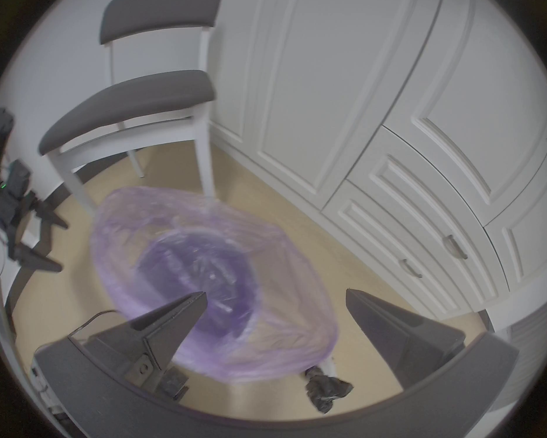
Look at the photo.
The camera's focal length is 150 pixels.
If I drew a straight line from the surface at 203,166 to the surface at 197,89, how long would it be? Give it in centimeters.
15.5 centimeters
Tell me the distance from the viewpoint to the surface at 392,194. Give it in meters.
0.349 meters
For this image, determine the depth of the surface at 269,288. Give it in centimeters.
45.9 centimeters
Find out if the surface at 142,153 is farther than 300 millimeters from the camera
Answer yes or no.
yes
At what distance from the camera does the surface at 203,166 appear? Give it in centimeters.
29.9 centimeters
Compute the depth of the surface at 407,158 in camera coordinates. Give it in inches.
10.7 inches
